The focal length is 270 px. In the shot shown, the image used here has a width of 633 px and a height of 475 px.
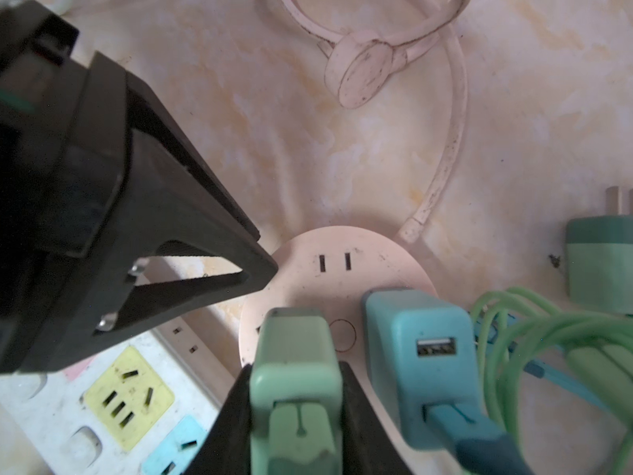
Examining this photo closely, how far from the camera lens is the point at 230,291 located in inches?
4.28

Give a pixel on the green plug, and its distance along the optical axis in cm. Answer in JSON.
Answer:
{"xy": [295, 341], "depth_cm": 8.6}

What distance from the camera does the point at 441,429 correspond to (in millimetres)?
78

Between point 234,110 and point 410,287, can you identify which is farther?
point 234,110

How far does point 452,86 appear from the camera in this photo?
171 millimetres

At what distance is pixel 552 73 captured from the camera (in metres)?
0.174

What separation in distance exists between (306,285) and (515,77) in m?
0.179

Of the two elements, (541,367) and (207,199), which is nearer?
(207,199)

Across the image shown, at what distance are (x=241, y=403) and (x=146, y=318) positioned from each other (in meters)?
0.041

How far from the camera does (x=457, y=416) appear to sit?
7.9 cm

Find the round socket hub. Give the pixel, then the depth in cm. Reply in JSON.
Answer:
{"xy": [337, 250], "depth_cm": 13.4}

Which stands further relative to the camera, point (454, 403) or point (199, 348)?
point (199, 348)

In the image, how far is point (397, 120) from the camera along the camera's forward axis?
0.168 metres

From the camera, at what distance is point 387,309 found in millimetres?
97

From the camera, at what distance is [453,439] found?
72mm

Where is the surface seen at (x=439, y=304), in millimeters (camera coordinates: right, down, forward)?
(41, 21, 93)

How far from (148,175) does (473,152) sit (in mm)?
180

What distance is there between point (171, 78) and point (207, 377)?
17.1 cm

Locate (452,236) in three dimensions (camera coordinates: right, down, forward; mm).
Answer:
(81, -1, 166)
